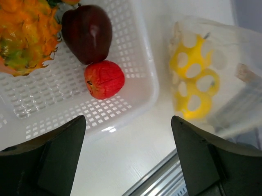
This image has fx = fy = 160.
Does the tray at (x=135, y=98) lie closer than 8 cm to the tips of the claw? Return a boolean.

false

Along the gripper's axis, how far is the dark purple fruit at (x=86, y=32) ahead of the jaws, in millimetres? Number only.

136

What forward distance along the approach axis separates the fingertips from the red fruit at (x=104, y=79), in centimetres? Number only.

10.5

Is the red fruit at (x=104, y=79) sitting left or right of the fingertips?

left

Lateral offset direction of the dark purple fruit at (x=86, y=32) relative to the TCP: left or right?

left

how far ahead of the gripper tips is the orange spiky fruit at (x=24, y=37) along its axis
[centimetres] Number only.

7.8

